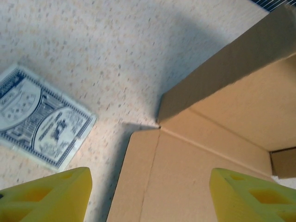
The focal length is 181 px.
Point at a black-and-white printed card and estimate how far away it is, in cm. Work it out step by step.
Pixel: (39, 115)
Edges: (14, 150), (55, 87)
Apparent span = √((55 − 14)² + (150 − 87)²) = 75 px
True span ≈ 6.3 cm
Distance from the camera = focal length × true span ÷ apparent span = 181 × 6.3 ÷ 75 = 15.2 cm
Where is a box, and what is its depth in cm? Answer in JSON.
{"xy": [194, 176], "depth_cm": 25.5}
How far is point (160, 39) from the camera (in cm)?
28.0
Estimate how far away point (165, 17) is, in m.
0.297
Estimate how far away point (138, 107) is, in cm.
23.4
